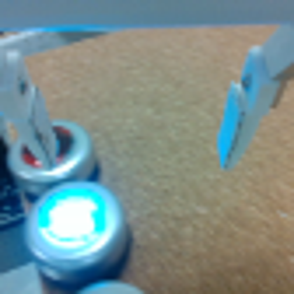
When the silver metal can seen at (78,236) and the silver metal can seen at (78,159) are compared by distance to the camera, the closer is the silver metal can seen at (78,236).
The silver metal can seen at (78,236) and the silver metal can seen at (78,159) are 3 in apart.
